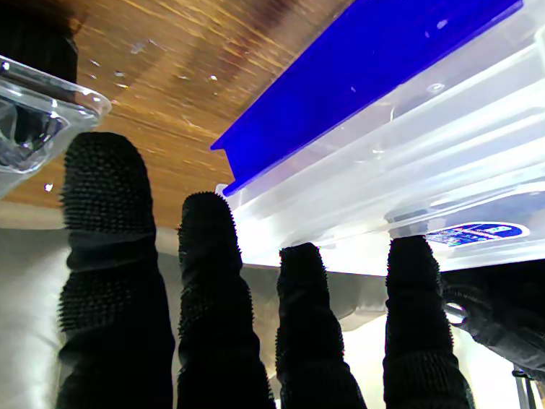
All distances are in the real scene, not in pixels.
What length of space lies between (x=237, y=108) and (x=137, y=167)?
0.411ft

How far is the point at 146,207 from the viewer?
7.6 centimetres

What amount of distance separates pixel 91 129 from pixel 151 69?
1.48 inches

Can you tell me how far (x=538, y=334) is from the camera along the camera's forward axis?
21.7 centimetres

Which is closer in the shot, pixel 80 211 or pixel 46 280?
pixel 80 211

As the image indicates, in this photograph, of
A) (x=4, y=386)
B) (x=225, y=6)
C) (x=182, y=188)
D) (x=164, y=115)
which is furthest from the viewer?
(x=4, y=386)

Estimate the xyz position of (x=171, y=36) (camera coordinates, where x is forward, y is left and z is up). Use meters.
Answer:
(0.147, 0.037, 0.063)

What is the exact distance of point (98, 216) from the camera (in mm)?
71

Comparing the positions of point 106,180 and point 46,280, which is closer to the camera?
point 106,180

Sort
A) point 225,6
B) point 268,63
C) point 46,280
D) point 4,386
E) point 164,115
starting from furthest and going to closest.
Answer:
point 46,280, point 4,386, point 164,115, point 268,63, point 225,6

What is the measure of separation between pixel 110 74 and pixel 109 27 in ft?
0.097

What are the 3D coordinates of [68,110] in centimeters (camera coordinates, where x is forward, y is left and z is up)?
(13.9, 7.0, 3.3)

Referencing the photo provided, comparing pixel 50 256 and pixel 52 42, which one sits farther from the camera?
pixel 50 256

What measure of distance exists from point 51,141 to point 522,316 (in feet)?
0.821

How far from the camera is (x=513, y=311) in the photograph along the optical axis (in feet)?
0.725

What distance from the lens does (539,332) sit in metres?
0.217

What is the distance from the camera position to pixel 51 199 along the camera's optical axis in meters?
0.338

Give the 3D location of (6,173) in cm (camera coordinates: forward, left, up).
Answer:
(14.6, 9.5, 1.1)

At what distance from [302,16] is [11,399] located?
16.11 inches

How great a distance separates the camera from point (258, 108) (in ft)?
0.605

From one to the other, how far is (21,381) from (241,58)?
1.229 feet

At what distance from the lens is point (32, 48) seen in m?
0.140

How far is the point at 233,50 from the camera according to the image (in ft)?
0.502
